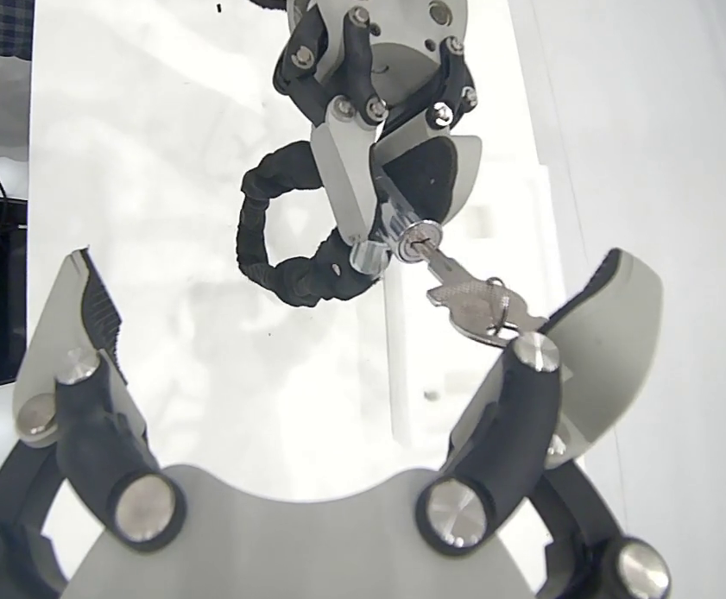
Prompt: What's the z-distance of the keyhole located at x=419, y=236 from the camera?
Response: roughly 14.7 cm

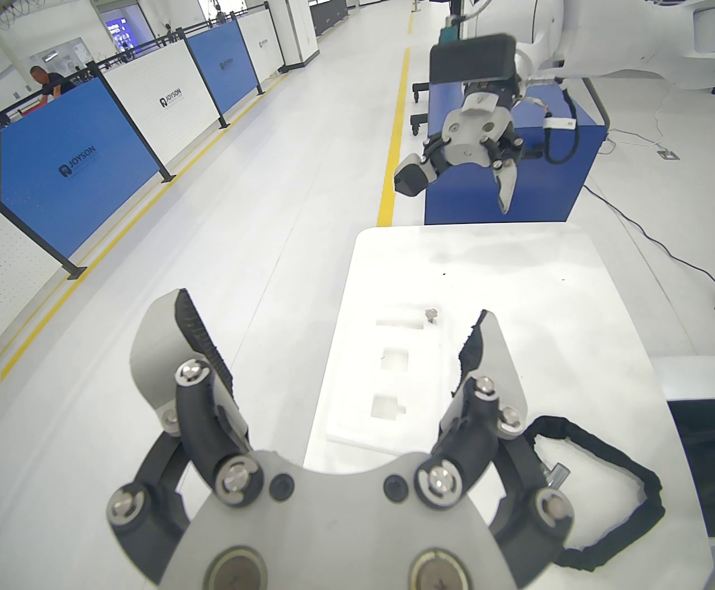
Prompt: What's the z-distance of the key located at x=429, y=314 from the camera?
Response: roughly 54.8 cm

